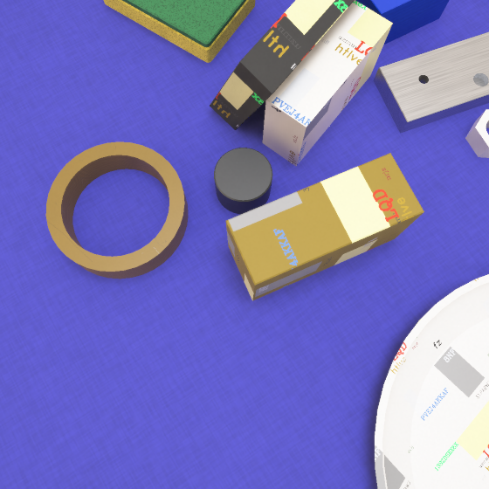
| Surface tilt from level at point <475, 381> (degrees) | 0 |
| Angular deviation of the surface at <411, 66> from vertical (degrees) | 90 |
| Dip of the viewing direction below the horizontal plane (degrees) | 74 |
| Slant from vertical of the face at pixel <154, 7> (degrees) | 89 |
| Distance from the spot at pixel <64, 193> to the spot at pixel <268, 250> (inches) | 6.1 |
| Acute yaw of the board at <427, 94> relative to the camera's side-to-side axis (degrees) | 20 |
